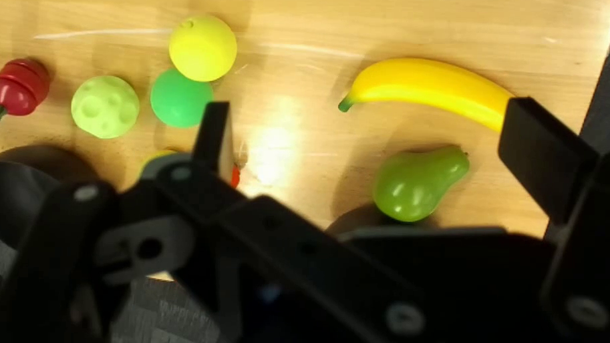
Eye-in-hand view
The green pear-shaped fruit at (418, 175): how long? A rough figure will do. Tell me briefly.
Measured end to end, the green pear-shaped fruit at (418, 175) is approximately 8cm.
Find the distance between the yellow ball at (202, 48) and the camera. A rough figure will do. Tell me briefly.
The yellow ball at (202, 48) is at a depth of 42cm.
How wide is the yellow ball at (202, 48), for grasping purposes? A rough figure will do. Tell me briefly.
To fit around the yellow ball at (202, 48), the fingers should spread 6cm.
